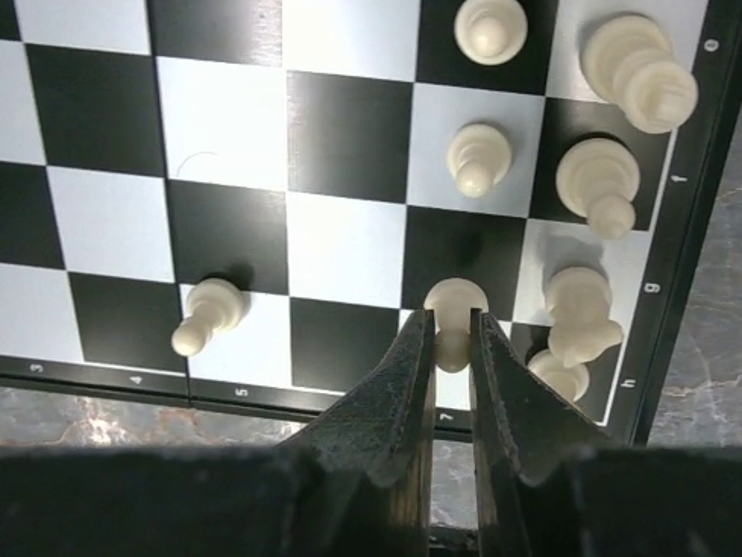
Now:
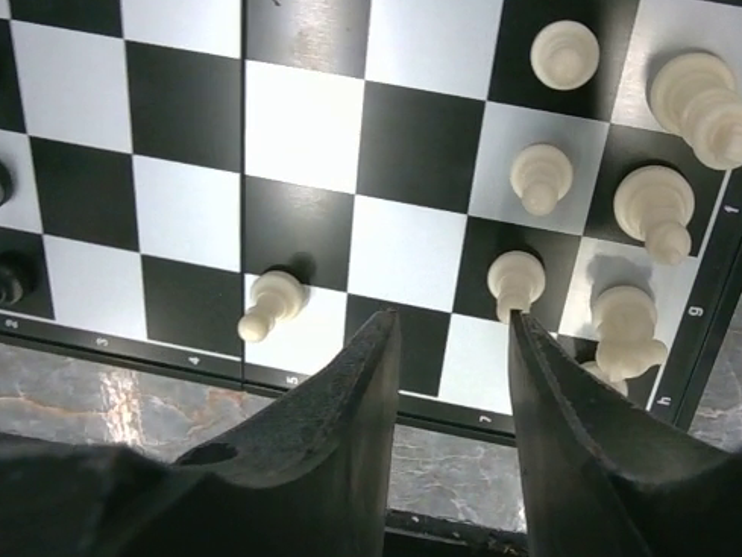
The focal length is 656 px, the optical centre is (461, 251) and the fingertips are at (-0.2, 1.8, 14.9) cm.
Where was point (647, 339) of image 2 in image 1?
[601, 320]
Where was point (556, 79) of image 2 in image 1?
[481, 53]
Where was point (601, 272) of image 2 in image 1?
[551, 254]
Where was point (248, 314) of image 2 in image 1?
[182, 326]
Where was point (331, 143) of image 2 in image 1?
[258, 138]
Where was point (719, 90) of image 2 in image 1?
[650, 50]
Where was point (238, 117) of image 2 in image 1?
[156, 118]
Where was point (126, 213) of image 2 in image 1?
[47, 229]
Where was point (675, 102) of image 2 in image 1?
[608, 68]
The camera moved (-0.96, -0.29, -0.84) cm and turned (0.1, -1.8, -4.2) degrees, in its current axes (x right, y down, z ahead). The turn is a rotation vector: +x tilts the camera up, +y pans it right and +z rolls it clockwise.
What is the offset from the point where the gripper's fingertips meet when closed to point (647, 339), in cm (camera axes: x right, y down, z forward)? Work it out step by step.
Same point in image 1: (601, 320)
Lens distortion: small
With the camera's turn undone = (601, 320) rotated by (-0.1, 1.8, 4.2) degrees = (617, 333)
Disparity in x = 617 - 647 = -30 px
Pixels from centre = 617 - 461 = 156 px
Depth = (focal length * move right - pixels from centre * move ahead) / disparity = (656 * (-0.96) - 156 * (-0.84)) / (-30) = (-629.76 - (-131.04)) / (-30) = -498.72 / (-30) = 16.6 cm
Right of the camera = (x - centre x) * depth / focal length = (647 - 461) * 16.6 / 656 = 4.7 cm
Down from the camera = (y - centre y) * depth / focal length = (339 - 251) * 16.6 / 656 = 2.2 cm
From the fingertips = (right, down, depth) - fingertips = (4.7, 2.2, 16.6) - (-0.2, 1.8, 14.9) = (4.9, 0.4, 1.7) cm
Between the fingers? maybe
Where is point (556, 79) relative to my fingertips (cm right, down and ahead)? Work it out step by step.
Same point in image 1: (481, 53)
Lens distortion: small
With the camera's turn undone = (481, 53) rotated by (-0.1, 1.8, 4.2) degrees = (516, 57)
Disparity in x = 516 - 556 = -40 px
Pixels from centre = 516 - 461 = 55 px
Depth = (focal length * move right - pixels from centre * move ahead) / disparity = (656 * (-0.96) - 55 * (-0.84)) / (-40) = (-629.76 - (-46.2)) / (-40) = -583.56 / (-40) = 14.6 cm
Right of the camera = (x - centre x) * depth / focal length = (556 - 461) * 14.6 / 656 = 2.1 cm
Down from the camera = (y - centre y) * depth / focal length = (79 - 251) * 14.6 / 656 = -3.8 cm
From the fingertips = (right, down, depth) - fingertips = (2.1, -3.8, 14.6) - (-0.2, 1.8, 14.9) = (2.3, -5.6, -0.3) cm
Between the fingers? no
